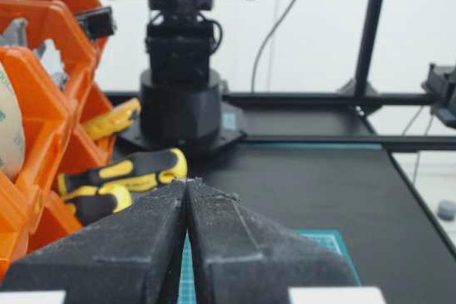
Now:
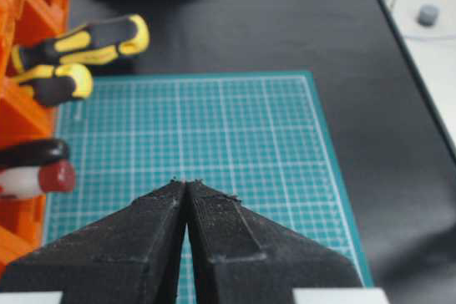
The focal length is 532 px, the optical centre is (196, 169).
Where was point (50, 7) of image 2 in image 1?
[96, 146]
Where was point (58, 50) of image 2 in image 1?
[101, 176]
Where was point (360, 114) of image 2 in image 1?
[392, 270]
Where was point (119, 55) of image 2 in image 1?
[158, 183]
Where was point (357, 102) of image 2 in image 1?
[388, 260]
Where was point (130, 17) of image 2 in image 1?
[171, 150]
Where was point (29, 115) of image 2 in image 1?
[69, 228]
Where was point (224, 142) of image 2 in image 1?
hidden
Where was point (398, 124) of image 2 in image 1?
[433, 281]
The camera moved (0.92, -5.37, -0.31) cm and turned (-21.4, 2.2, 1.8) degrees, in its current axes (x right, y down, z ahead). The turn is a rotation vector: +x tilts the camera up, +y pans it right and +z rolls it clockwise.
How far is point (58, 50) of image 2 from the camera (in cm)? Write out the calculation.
Match in image 1: (101, 176)
Lens distortion: small
Without the rotation = (101, 176) rotated by (21.4, -2.2, -1.8) degrees = (69, -29)
Shift in y = -29 - 50 = -79 px
Pixels from centre = -29 - 169 = -198 px
Depth = (focal length × move down - pixels from centre × move ahead) / shift = (532 × (-5.37) - (-198) × (-0.31)) / (-79) = (-2856.84 - 61.38) / (-79) = -2918.22 / (-79) = 36.9 cm
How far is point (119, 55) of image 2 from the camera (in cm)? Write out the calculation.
Match in image 1: (158, 183)
Lens distortion: small
Without the rotation = (158, 183) rotated by (21.4, -2.2, -1.8) degrees = (131, -22)
Shift in y = -22 - 55 = -77 px
Pixels from centre = -22 - 169 = -191 px
Depth = (focal length × move down - pixels from centre × move ahead) / shift = (532 × (-5.37) - (-191) × (-0.31)) / (-77) = (-2856.84 - 59.21) / (-77) = -2916.05 / (-77) = 37.9 cm
